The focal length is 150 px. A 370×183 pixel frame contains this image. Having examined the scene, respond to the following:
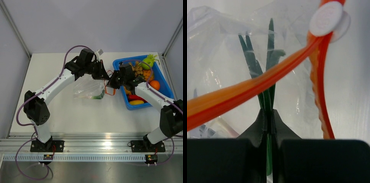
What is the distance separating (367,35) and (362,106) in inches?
4.08

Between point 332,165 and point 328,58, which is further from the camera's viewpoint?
point 328,58

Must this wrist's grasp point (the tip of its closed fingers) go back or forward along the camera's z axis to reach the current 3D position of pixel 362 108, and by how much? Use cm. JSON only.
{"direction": "forward", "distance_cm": 8.6}

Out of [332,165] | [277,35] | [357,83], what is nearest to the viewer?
[332,165]

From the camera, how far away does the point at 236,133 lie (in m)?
0.51

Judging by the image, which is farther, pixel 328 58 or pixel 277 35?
pixel 277 35

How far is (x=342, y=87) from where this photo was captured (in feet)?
0.81

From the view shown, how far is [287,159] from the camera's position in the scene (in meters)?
0.03

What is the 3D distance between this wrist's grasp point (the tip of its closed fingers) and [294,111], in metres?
0.19

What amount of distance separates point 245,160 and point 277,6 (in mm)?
316

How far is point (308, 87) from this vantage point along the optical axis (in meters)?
0.30

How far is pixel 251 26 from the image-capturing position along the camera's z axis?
351mm

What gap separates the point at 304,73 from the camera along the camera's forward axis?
293 mm

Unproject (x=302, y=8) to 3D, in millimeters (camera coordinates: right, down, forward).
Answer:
(41, -144, 261)

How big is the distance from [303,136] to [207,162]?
0.32 metres

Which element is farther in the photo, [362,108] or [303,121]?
[303,121]

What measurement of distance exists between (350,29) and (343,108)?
0.408 feet

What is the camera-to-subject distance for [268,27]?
320 millimetres

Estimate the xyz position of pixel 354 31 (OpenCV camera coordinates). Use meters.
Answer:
(0.110, -0.086, 0.219)

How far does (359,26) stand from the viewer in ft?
0.70

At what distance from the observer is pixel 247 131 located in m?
0.09

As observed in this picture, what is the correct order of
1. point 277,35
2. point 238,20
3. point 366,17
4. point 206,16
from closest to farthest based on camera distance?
1. point 366,17
2. point 277,35
3. point 238,20
4. point 206,16

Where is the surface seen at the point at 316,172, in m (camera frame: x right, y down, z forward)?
(0.008, 0.016, 0.030)

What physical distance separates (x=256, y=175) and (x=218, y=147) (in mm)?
33

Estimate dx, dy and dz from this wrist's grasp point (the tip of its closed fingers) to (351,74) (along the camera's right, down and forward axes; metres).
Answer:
(0.121, -0.047, 0.086)

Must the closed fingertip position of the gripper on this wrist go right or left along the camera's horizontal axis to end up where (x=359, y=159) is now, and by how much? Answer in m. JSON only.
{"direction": "right", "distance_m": 0.026}

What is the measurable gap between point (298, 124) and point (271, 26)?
21.7 centimetres
